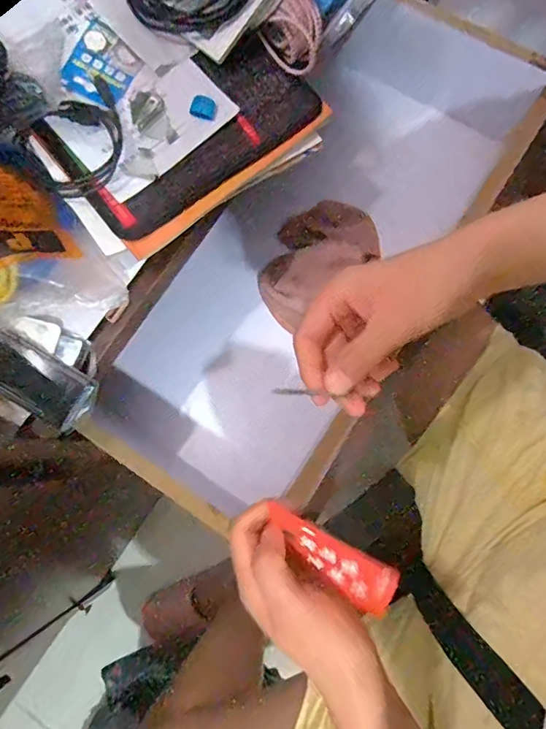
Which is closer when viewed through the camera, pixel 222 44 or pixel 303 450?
pixel 222 44

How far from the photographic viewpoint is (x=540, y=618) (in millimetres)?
346

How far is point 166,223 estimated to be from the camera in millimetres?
370

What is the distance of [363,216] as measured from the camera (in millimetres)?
516

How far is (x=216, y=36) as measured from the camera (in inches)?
14.45

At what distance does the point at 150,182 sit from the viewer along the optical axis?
1.170 ft

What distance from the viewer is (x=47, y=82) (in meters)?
0.352

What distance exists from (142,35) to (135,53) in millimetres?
16

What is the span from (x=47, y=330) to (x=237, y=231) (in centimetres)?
23.7

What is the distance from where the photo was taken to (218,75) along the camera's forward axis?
1.235 ft

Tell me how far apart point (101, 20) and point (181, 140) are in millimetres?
116

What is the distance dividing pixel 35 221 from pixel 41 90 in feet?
0.364

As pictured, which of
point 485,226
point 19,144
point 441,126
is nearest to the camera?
point 485,226

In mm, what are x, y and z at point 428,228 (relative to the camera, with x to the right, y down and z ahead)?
(186, -163, 543)

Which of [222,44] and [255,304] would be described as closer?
[222,44]

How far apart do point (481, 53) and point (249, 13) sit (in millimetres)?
242

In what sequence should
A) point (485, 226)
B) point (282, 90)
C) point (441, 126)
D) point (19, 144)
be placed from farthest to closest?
point (441, 126) > point (282, 90) > point (19, 144) > point (485, 226)

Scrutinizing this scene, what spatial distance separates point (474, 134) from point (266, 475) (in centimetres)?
45.4

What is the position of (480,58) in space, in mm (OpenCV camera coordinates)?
(208, -306, 453)

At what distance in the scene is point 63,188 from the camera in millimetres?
346

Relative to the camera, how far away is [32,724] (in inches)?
35.03

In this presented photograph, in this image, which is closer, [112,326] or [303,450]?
[112,326]

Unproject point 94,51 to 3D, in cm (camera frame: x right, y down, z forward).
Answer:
(-14.3, -25.1, 36.4)
